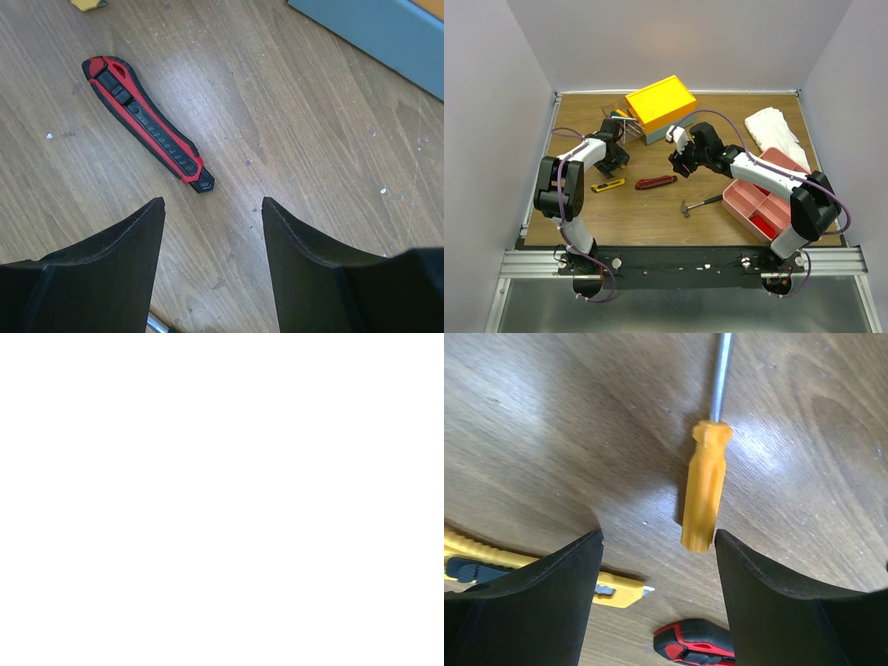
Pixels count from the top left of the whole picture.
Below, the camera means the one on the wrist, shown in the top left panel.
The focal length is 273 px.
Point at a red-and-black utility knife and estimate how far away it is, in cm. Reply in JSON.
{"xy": [145, 125], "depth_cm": 24.6}
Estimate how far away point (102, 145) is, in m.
0.256
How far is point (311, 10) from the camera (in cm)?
25.3
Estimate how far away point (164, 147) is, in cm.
24.5
